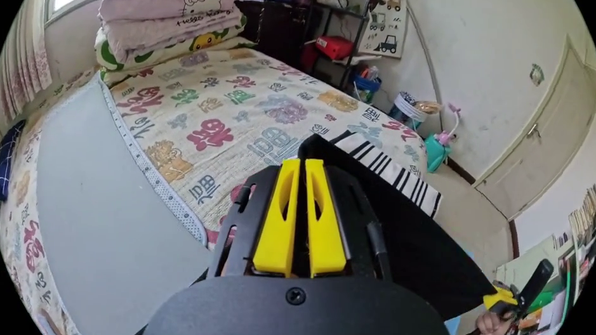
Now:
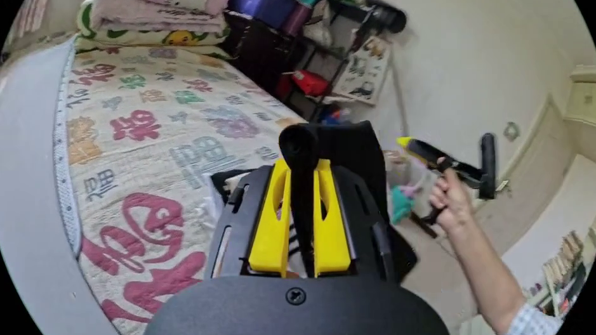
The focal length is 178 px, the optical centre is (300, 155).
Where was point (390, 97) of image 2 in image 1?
[415, 47]
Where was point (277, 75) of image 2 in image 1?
[300, 47]
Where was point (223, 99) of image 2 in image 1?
[268, 89]
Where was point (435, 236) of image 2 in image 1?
[473, 181]
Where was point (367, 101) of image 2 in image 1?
[393, 55]
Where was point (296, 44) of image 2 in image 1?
[311, 11]
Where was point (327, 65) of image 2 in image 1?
[346, 25]
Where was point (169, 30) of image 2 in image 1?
[192, 37]
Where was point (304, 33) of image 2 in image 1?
[317, 0]
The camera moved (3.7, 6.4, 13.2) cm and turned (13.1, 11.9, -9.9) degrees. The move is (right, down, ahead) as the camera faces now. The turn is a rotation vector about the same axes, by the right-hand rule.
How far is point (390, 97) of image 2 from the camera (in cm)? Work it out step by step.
Same point in image 1: (415, 47)
Lens distortion: too large to triangulate
Depth by eye ≈ 159.4 cm
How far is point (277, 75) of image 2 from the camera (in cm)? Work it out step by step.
Same point in image 1: (300, 47)
Lens distortion: too large to triangulate
Depth by eye ≈ 166.2 cm
